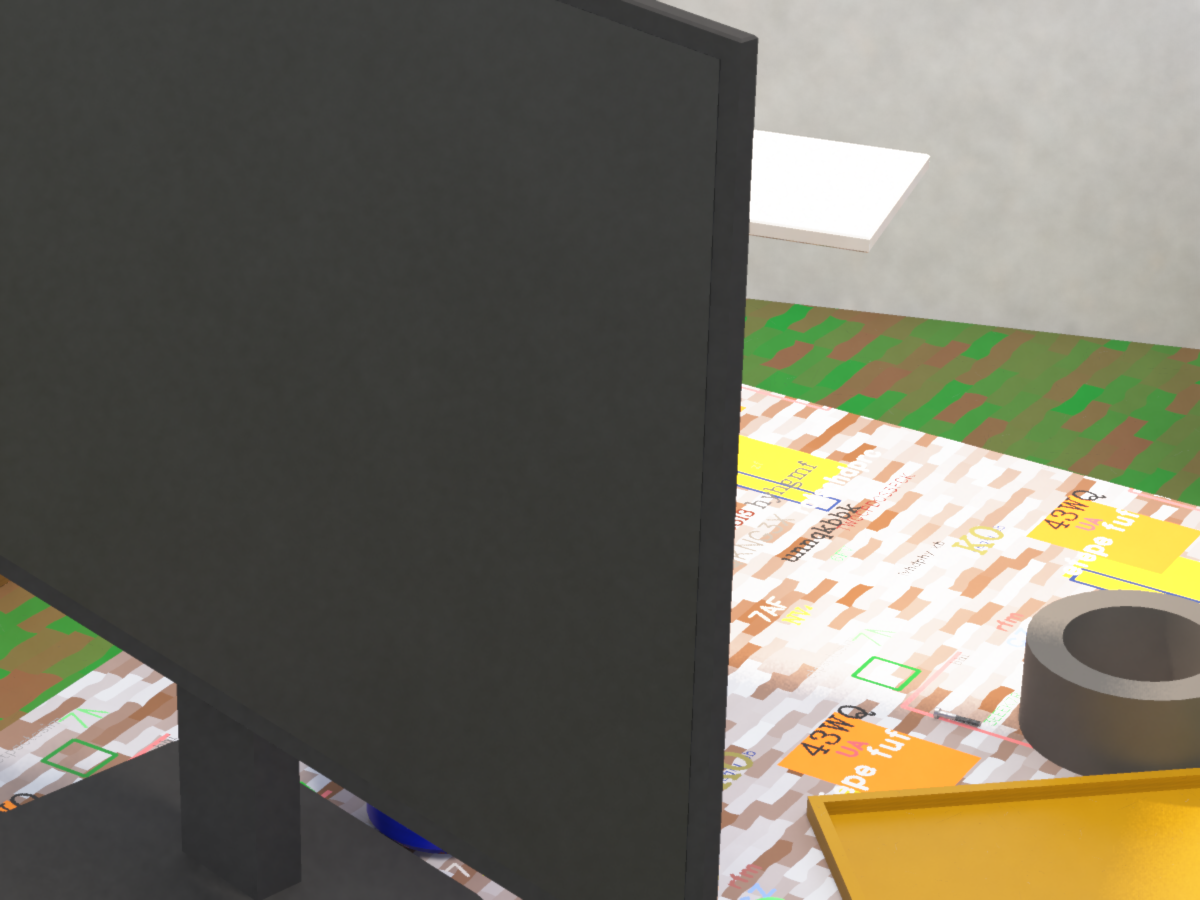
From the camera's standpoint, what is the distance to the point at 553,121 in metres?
1.169

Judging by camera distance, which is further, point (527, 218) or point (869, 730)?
point (869, 730)

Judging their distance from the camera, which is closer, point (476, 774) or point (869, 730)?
point (476, 774)

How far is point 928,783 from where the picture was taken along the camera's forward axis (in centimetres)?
160.9

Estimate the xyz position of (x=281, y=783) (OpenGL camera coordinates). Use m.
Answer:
(-0.140, -0.146, -1.471)

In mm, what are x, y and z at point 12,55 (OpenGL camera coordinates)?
(-248, 167, -1414)

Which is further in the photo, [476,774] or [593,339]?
[476,774]

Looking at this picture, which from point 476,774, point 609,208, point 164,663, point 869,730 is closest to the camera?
point 609,208

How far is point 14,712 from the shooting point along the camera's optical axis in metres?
3.294

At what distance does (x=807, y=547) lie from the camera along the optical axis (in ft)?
5.993

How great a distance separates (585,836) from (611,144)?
28.2 cm

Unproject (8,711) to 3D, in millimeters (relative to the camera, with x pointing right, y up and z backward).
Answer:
(-582, -257, -3296)

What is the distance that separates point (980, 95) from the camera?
13.393 ft

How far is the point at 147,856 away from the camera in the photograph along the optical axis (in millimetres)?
1517

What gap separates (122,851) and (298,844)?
87 mm

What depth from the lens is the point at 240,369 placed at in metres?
1.356

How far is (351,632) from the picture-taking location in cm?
135.2

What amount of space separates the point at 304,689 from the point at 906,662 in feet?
1.407

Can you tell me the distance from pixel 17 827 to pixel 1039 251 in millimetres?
2770

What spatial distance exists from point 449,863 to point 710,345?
1.525 ft

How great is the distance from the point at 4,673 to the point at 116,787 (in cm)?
183.3

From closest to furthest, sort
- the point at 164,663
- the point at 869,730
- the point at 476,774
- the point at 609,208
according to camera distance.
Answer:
the point at 609,208 < the point at 476,774 < the point at 164,663 < the point at 869,730

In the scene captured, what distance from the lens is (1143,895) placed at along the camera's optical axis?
4.988 feet
